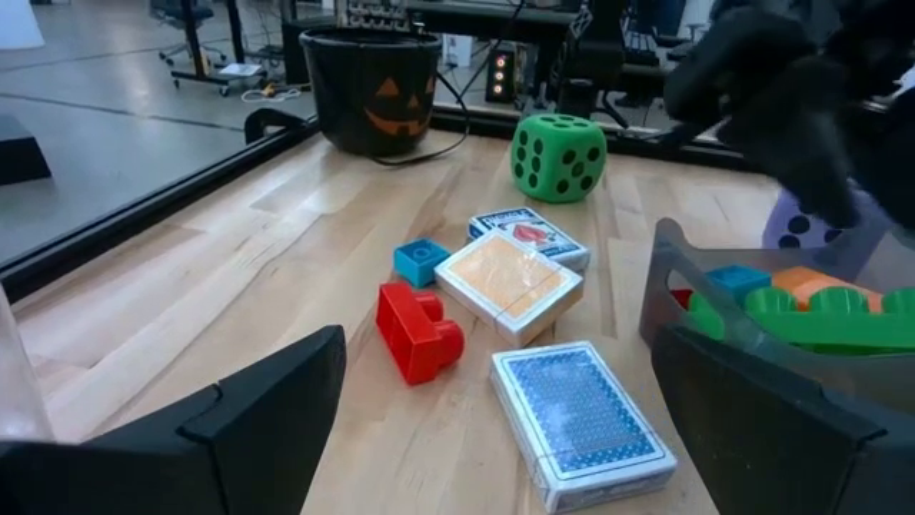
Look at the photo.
If the blue block at pixel (421, 255) and the green die at pixel (561, 142) got mixed up and traded places, where would the green die at pixel (561, 142) sit relative to the blue block at pixel (421, 255) afterward, left or right?
(A) left
(B) right
A
In a horizontally flipped copy of this photo, which side would the orange block at pixel (802, 281) be on compared with the blue block at pixel (421, 255), right or left?
(A) right
(B) left
B
Would the red block at pixel (423, 338) need a longer hook than the green die at pixel (561, 142) to pull it in to the camera?
(A) yes
(B) no
B
If you average the pixel positions of the green die at pixel (561, 142) and the green block at pixel (834, 329), is the result to the left or right of the green die at pixel (561, 142)?
(A) left
(B) right
B
Does moving the red block at pixel (423, 338) a short way to the left in the image take it farther from the green block at pixel (834, 329)?
(A) no
(B) yes
B
Under the convention that brightness falls off with distance from the lens in a depth image, which object shows up more dimly, the green block at pixel (834, 329) or the green die at pixel (561, 142)?
(A) the green die
(B) the green block
A
